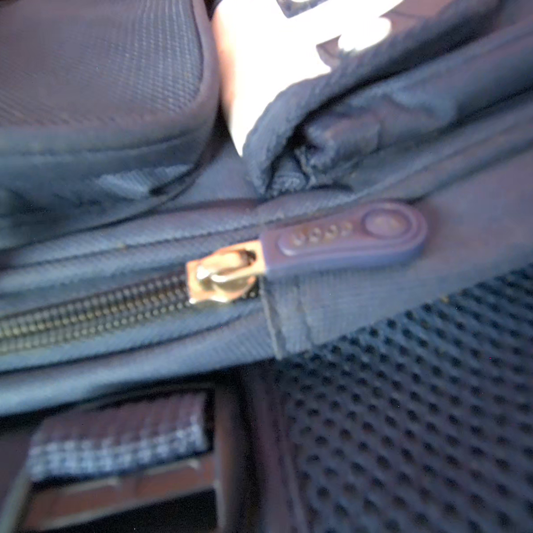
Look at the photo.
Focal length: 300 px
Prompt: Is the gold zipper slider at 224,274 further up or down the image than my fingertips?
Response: up

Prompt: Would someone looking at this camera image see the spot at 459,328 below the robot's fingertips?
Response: no

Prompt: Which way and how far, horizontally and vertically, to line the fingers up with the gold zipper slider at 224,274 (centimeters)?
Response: left 1.0 cm and up 6.0 cm

